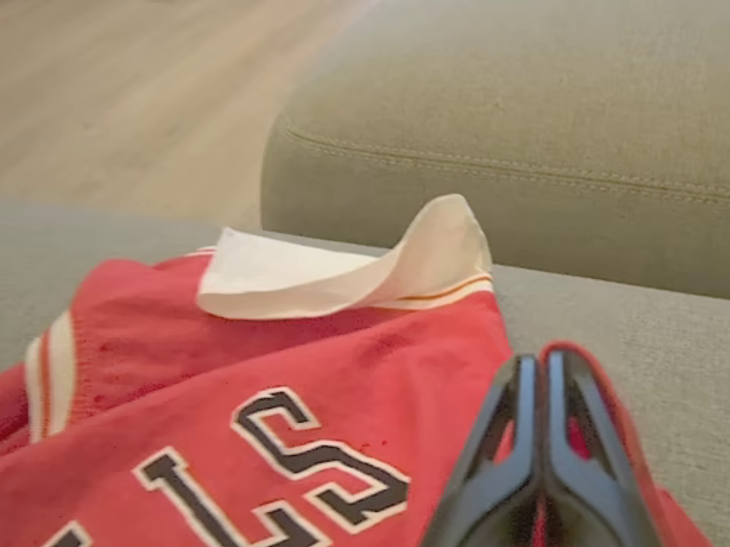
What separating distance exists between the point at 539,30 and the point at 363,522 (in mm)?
394

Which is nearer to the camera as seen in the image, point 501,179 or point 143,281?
point 143,281

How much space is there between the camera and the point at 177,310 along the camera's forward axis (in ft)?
0.889

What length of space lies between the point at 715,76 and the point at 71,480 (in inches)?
15.43

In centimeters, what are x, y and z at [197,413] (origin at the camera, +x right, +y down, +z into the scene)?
(-4.9, 4.3, 23.0)

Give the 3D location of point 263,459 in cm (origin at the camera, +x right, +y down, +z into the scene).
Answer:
(-2.8, 5.5, 21.6)

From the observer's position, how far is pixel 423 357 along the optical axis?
23.4cm

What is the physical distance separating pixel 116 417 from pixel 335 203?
0.917 ft

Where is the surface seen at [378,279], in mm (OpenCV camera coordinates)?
(6, 3, 268)

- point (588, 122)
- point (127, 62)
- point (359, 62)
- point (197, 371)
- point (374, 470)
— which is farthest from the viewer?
point (127, 62)

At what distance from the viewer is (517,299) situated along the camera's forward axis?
28.5 centimetres

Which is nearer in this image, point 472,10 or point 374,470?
point 374,470

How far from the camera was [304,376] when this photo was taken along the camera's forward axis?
23.5 cm

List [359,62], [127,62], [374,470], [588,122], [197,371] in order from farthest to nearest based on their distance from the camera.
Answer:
1. [127,62]
2. [359,62]
3. [588,122]
4. [197,371]
5. [374,470]

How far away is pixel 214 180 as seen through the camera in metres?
1.041

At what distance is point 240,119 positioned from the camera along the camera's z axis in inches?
45.24

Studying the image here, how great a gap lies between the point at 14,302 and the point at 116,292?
0.281 ft

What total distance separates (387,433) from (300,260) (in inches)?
3.67

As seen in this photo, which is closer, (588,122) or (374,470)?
(374,470)

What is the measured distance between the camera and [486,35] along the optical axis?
1.601 ft

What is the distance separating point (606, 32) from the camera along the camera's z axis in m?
0.459

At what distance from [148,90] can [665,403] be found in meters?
1.200

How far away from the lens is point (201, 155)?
1090mm
